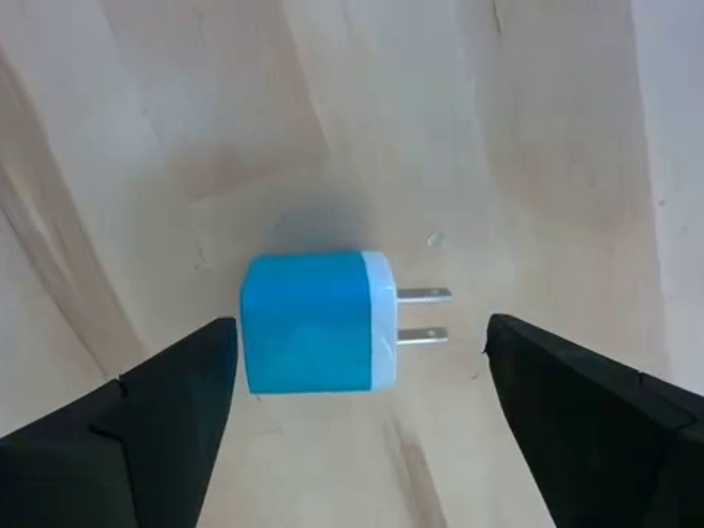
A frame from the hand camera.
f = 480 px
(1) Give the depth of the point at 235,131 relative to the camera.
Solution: 13.4 cm
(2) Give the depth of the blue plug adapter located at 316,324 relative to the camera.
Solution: 11.6 cm
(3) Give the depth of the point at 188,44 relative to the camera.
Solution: 12.5 cm
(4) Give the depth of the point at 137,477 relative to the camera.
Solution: 6.0 cm
